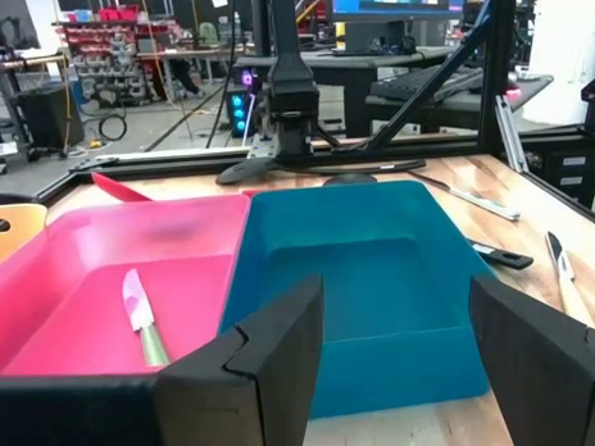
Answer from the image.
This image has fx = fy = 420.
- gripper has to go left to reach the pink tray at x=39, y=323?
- Yes
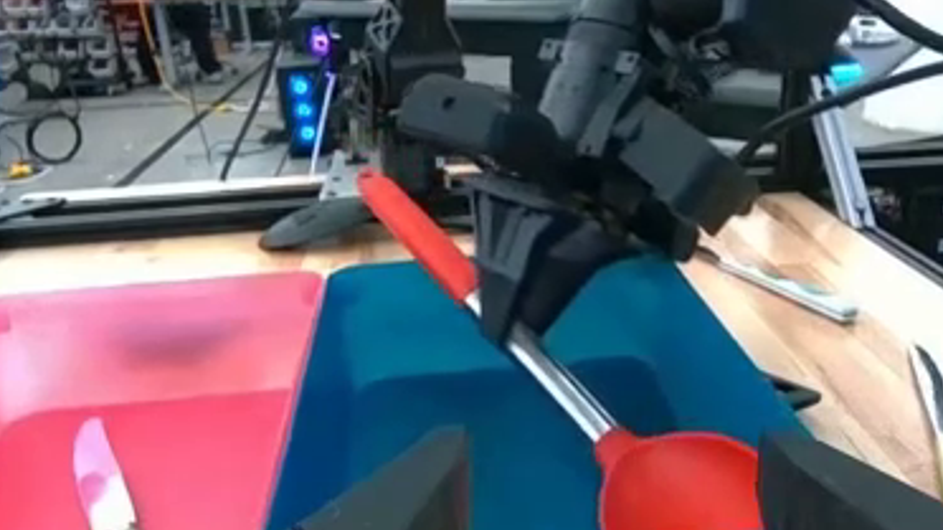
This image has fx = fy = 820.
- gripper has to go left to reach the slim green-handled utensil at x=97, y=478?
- Yes
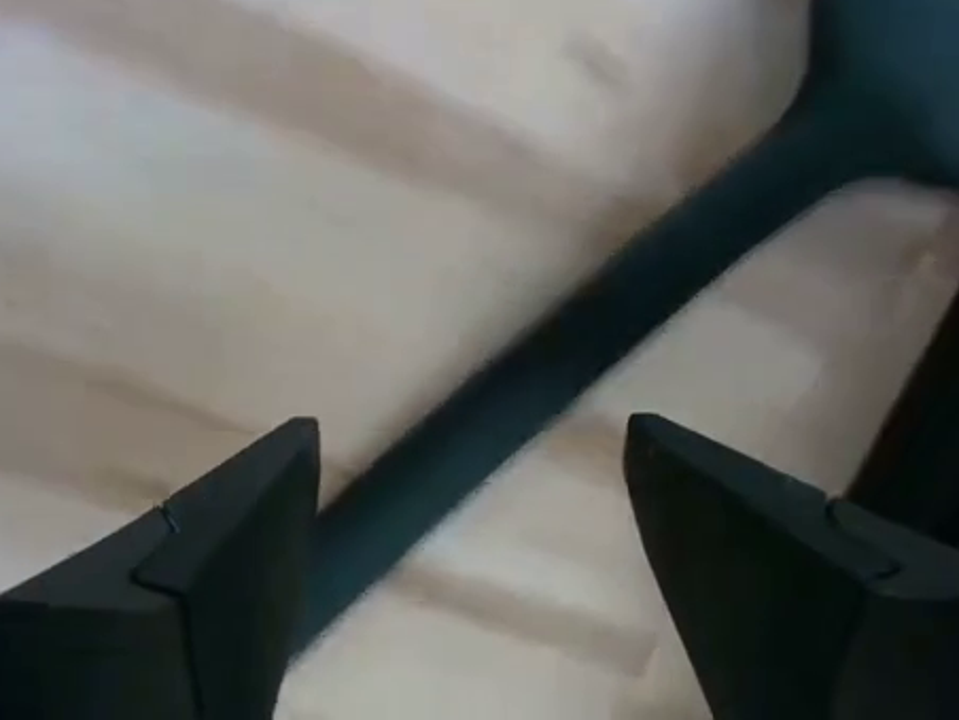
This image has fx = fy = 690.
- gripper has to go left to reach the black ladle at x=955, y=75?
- No
